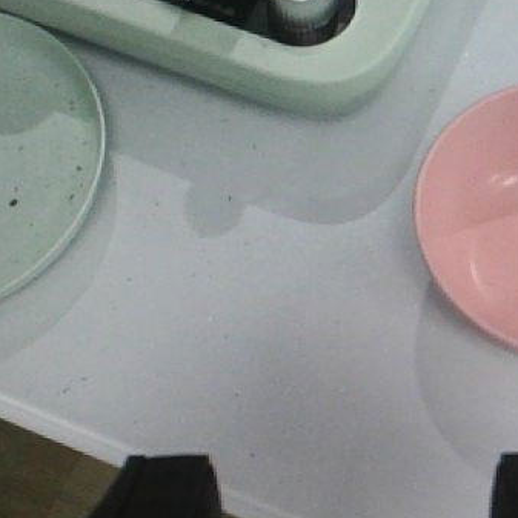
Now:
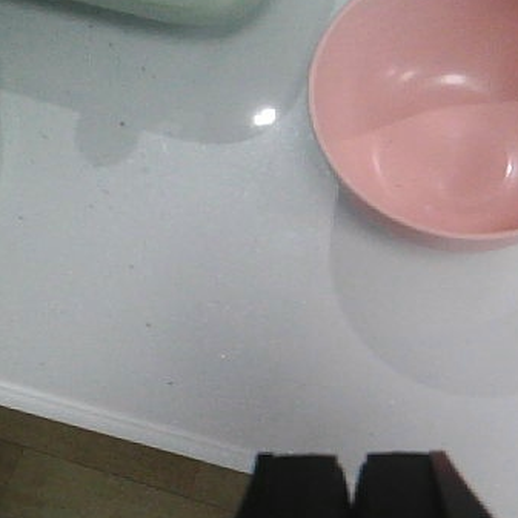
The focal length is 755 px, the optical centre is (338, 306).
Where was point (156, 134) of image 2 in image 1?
[260, 209]
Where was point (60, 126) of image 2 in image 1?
[172, 194]
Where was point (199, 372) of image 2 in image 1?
[280, 450]
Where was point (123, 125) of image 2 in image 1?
[230, 198]
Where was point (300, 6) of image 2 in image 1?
[409, 95]
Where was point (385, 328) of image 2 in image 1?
[464, 425]
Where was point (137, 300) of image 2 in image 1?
[228, 371]
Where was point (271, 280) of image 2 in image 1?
[357, 365]
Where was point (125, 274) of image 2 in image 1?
[219, 344]
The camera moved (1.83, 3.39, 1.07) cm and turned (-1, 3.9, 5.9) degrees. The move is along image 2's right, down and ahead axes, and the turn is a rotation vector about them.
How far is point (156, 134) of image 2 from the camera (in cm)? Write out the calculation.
Same point in image 1: (260, 209)
Lens distortion: small
With the camera's turn undone = (260, 209) rotated by (1, -3.9, -5.9) degrees = (197, 206)
Shift in y = 206 - 134 = 72 px
Pixels from centre = 206 - 306 = -100 px
Depth = (focal length * move down - pixels from centre * move ahead) / shift = (755 * 3.39 - (-100) * 1.07) / 72 = (2559.45 - (-107)) / 72 = 2666.45 / 72 = 37.0 cm
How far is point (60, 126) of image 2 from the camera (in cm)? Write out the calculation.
Same point in image 1: (172, 194)
Lens distortion: small
With the camera's turn undone = (172, 194) rotated by (1, -3.9, -5.9) degrees = (105, 199)
Shift in y = 199 - 126 = 73 px
Pixels from centre = 199 - 306 = -107 px
Depth = (focal length * move down - pixels from centre * move ahead) / shift = (755 * 3.39 - (-107) * 1.07) / 73 = (2559.45 - (-114.49)) / 73 = 2673.94 / 73 = 36.6 cm
